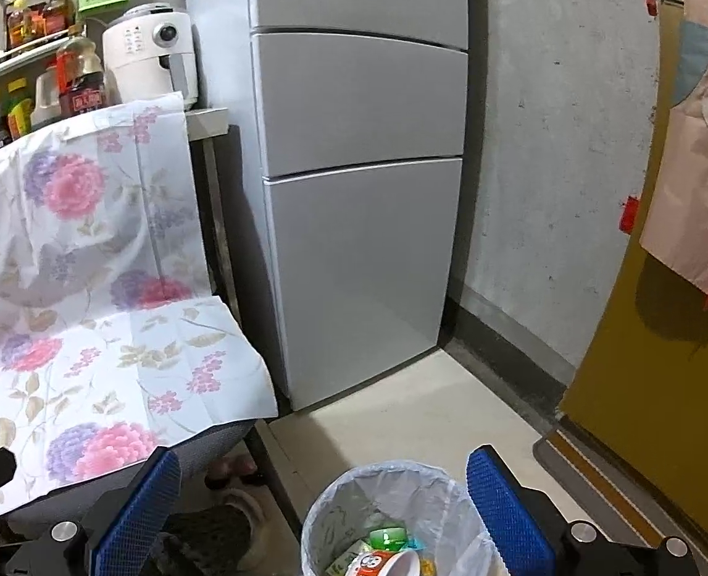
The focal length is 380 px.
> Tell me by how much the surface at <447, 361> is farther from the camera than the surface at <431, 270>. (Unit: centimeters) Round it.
~16 cm
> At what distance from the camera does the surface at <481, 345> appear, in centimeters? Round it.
~113 cm
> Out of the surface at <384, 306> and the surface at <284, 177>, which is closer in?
The surface at <284, 177>
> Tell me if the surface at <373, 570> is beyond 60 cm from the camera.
No
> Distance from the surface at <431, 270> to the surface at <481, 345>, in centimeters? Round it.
~32 cm
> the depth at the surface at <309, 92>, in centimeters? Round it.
~60 cm
